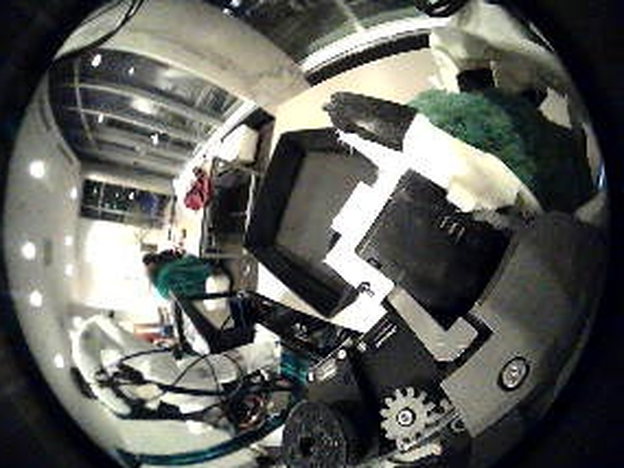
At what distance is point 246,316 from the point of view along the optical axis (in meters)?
1.344

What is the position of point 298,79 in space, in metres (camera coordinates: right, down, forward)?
(-0.109, -1.405, 1.119)

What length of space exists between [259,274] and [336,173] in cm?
50.8

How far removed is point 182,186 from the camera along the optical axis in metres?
1.288

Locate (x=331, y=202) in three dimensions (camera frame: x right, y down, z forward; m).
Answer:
(0.060, -0.096, 0.490)

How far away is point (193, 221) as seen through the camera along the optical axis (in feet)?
4.742

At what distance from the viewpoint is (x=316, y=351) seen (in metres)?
0.457

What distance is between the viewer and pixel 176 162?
3.863 meters

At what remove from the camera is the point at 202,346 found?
0.579m

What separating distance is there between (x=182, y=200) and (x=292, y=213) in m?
1.453

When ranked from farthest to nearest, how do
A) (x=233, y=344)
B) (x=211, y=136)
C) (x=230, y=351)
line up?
(x=211, y=136) > (x=233, y=344) > (x=230, y=351)

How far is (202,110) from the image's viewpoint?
1.994m

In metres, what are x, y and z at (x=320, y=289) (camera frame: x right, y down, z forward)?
(0.024, 0.153, 0.439)

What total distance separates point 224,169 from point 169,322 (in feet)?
12.799

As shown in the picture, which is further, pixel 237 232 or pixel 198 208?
pixel 237 232

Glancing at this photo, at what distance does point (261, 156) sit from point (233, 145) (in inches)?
15.85

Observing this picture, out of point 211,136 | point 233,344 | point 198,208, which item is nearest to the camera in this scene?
point 233,344

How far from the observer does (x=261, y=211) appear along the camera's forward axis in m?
0.533

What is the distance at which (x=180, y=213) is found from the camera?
200.5cm

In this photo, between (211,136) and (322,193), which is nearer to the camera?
(322,193)

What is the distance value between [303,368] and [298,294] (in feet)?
0.994

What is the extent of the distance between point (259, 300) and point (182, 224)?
149.8cm

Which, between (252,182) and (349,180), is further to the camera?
(252,182)
